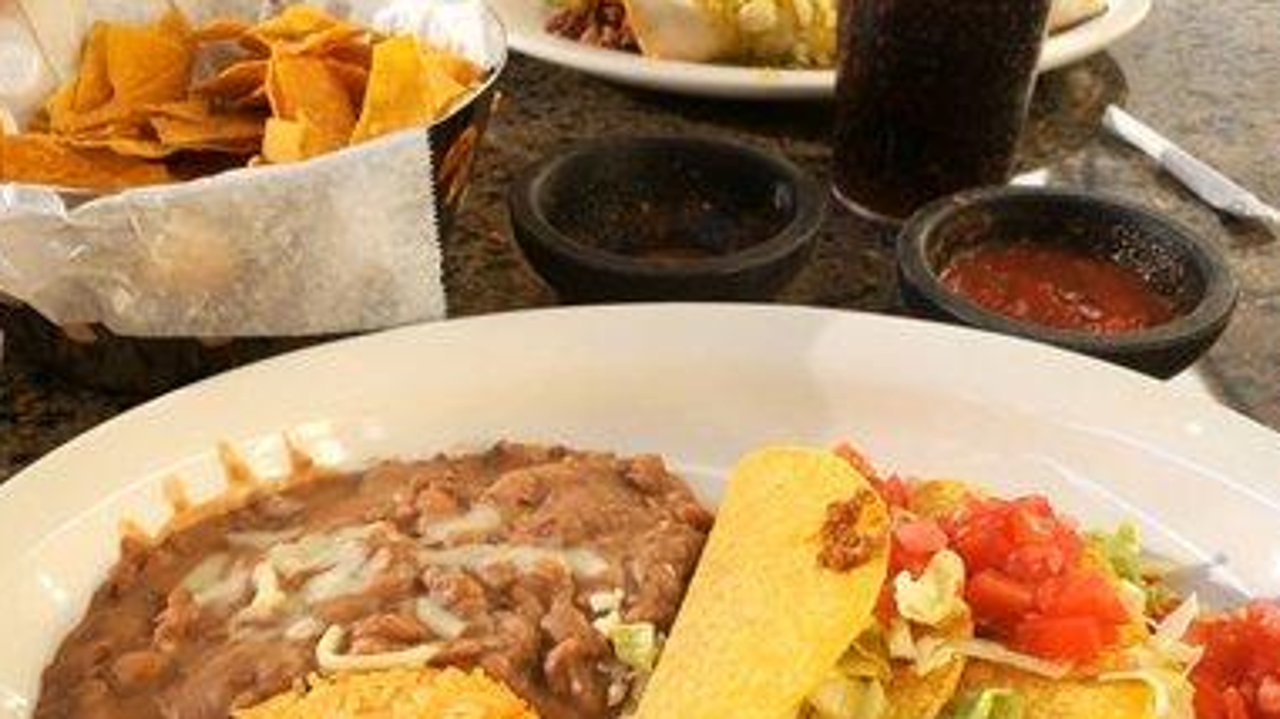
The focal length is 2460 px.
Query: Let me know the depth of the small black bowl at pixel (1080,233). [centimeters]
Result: 77 cm
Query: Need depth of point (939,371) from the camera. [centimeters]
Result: 71 cm
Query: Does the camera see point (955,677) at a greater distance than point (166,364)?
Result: Nope
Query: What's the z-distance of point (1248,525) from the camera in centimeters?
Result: 66 cm
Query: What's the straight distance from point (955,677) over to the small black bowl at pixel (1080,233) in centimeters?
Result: 21 cm
